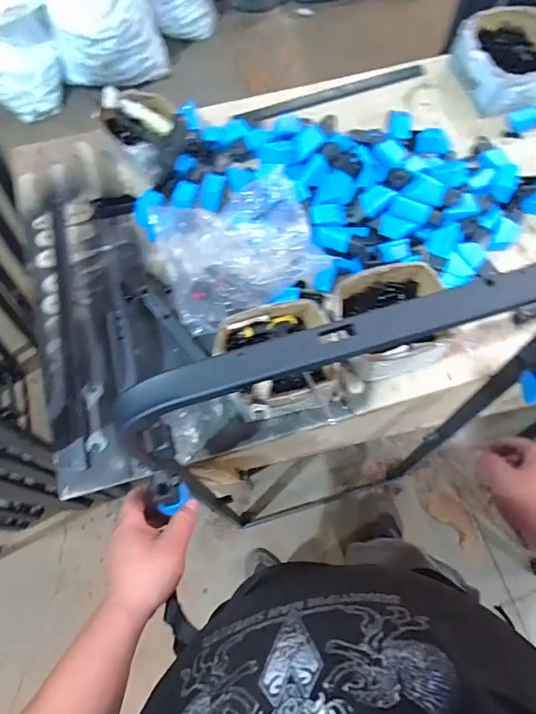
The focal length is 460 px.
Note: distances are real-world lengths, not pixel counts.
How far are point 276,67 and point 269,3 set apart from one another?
262mm

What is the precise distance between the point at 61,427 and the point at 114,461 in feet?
0.31

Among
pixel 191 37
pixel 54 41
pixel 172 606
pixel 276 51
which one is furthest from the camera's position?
pixel 276 51

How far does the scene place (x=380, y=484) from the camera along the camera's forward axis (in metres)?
1.39

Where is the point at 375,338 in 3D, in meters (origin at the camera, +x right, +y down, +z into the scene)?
(0.085, -0.015, 0.363)

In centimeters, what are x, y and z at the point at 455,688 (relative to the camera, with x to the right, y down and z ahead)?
(9.6, 17.0, 23.6)

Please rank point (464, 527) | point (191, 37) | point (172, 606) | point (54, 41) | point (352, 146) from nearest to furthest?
point (172, 606), point (352, 146), point (464, 527), point (54, 41), point (191, 37)

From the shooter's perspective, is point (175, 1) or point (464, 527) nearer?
point (464, 527)

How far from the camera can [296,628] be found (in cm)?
30.7

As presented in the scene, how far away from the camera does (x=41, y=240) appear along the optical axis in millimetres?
750

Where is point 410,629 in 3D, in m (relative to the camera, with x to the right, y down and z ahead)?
(0.087, 0.167, 0.282)

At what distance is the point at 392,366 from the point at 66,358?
1.591 ft

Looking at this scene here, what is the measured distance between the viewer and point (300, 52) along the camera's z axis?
2240 millimetres

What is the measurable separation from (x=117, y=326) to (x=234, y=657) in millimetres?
517

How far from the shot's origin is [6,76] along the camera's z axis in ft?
5.68

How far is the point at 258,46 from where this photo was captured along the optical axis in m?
2.18

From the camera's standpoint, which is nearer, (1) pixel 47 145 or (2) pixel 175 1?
(1) pixel 47 145

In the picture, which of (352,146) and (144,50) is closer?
(352,146)

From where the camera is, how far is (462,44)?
2.752 feet

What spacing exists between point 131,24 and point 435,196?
1.56 metres

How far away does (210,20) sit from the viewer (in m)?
2.00

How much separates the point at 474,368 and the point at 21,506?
1.25m

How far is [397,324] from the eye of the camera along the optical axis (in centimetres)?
37.1
